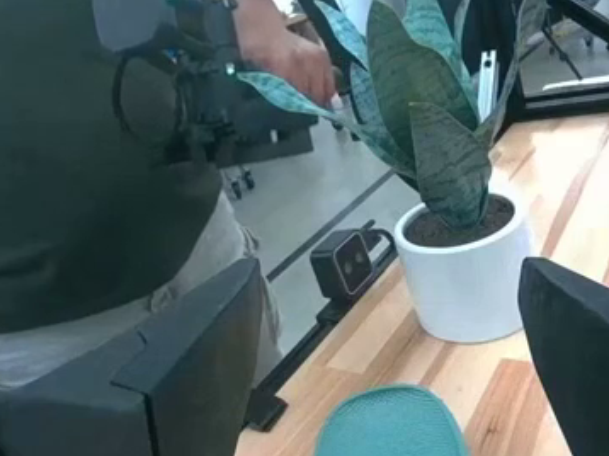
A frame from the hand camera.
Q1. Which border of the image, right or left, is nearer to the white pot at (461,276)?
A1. right

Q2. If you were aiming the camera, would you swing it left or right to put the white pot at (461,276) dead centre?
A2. right

